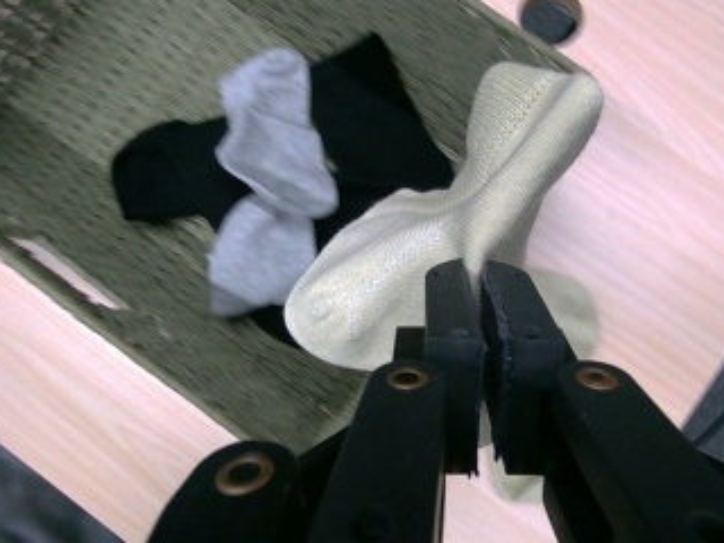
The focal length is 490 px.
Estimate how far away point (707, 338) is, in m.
0.358
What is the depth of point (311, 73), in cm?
36.5
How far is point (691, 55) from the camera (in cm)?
37.1
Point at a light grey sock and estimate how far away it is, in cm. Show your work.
Pixel: (272, 145)
Edge pixels: (215, 152), (315, 129)
Size in pixels = sqrt((315 - 215)^2 + (152 - 129)^2) = 103 px
Real size: about 7.4 cm
Depth = focal length * real size / size in pixels = 490 * 7.4 / 103 = 35.2 cm
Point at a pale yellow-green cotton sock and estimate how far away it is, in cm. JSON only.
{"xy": [354, 299], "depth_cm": 14.6}
